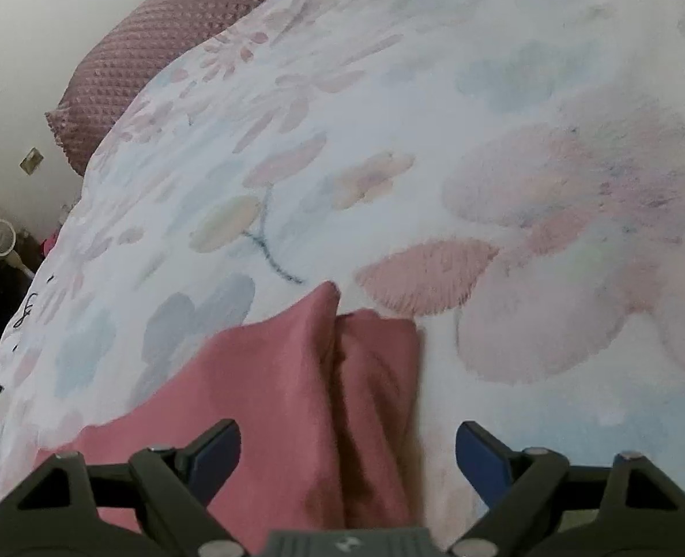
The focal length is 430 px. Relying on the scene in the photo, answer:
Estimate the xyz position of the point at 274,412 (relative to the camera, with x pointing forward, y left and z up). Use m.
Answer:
(0.216, 0.036, -0.070)

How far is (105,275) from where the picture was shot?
0.633 m

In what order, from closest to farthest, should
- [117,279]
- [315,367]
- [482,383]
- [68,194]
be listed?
[482,383]
[315,367]
[117,279]
[68,194]

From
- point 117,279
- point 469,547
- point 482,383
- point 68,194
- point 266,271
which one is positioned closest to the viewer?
point 469,547

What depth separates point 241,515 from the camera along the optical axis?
0.180 metres

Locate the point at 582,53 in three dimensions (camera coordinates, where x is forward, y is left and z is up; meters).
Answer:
(0.311, -0.214, 0.212)

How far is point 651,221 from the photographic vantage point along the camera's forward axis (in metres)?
0.184

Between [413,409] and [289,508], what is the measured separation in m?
0.075

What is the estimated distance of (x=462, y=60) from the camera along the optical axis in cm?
41.2

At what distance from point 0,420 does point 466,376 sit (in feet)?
2.640

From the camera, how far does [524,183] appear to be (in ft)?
0.819

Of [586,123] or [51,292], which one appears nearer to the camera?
[586,123]

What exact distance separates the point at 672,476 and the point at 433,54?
0.490 meters

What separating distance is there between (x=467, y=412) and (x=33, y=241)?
9.998 ft

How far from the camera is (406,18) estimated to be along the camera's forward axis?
25.16 inches

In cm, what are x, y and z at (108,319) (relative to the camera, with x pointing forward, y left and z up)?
(50.5, 30.8, -4.6)

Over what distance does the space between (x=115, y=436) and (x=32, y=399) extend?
0.364 metres

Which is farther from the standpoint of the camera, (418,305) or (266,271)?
(266,271)

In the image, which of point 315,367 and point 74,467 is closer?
point 74,467

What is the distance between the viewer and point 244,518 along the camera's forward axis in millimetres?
178

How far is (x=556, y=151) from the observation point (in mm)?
250

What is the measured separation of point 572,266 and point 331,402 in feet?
0.457

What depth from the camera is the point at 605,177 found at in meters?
0.216
